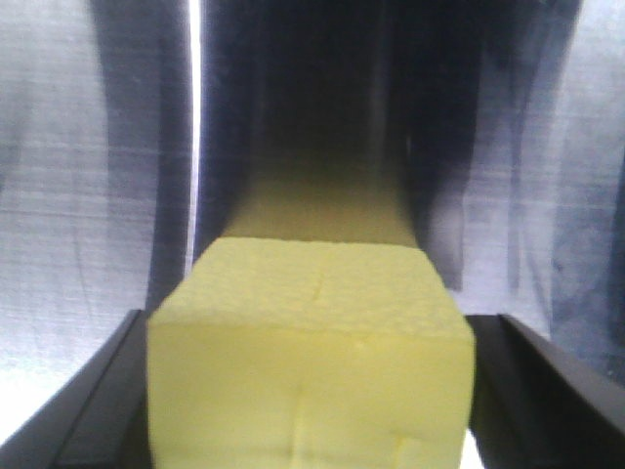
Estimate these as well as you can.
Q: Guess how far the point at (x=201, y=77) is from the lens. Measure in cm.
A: 12.5 cm
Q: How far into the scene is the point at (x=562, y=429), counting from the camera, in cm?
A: 7.6 cm
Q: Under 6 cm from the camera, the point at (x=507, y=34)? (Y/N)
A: N
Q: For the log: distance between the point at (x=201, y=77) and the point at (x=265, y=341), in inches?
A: 3.1 in
